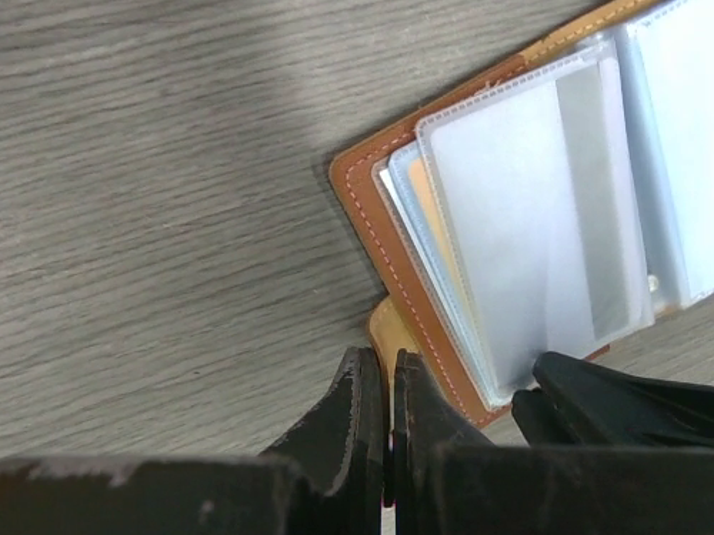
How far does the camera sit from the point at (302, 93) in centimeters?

13.5 centimetres

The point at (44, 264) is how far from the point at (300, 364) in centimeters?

6.8 centimetres

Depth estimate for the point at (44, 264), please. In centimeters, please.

13.4 centimetres

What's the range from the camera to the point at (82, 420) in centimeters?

14.9 centimetres

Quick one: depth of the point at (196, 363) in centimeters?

15.1 centimetres

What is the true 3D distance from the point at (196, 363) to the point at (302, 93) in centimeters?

7.5 centimetres

